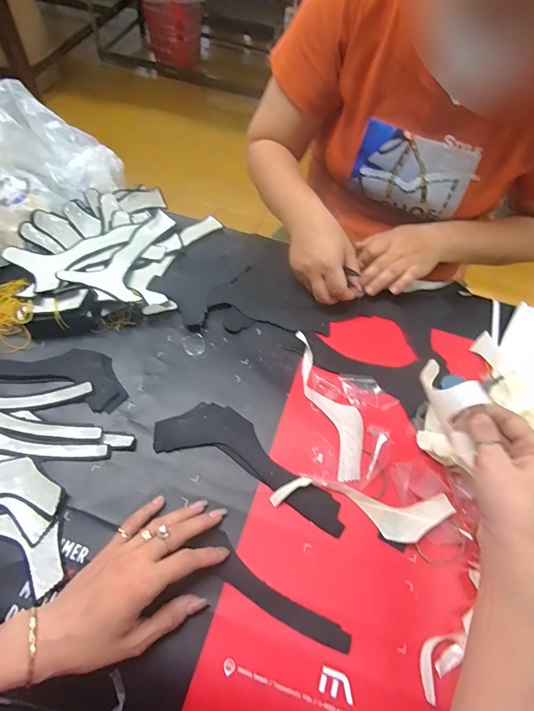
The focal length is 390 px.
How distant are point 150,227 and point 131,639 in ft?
1.517

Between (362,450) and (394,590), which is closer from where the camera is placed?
(394,590)

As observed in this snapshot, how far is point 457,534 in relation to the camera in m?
0.376

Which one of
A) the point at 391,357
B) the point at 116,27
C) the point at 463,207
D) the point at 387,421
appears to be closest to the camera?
the point at 387,421

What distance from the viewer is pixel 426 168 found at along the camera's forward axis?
51.3 centimetres

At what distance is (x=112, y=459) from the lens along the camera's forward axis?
394mm

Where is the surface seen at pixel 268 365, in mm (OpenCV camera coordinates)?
(2, 12, 464)

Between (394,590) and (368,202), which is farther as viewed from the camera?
(368,202)

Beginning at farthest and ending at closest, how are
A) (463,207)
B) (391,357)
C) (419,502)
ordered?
(463,207) → (391,357) → (419,502)

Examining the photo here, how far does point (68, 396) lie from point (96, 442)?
0.203 feet

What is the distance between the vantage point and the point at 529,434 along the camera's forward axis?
12.63 inches

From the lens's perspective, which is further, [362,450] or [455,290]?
[455,290]

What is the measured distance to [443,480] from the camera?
399mm

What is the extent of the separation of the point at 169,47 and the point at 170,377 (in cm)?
210.3

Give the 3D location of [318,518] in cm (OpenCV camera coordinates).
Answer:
(4.9, 15.7, 37.8)

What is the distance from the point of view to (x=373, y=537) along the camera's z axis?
0.371m

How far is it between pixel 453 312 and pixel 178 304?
356mm

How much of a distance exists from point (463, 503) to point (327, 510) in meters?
0.139

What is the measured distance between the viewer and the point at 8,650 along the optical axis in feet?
0.908

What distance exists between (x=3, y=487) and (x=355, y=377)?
37.3 cm

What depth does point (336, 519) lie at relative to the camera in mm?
378

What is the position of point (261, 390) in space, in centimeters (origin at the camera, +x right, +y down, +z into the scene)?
(-0.6, 4.0, 44.3)

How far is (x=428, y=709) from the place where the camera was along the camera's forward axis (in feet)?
1.005
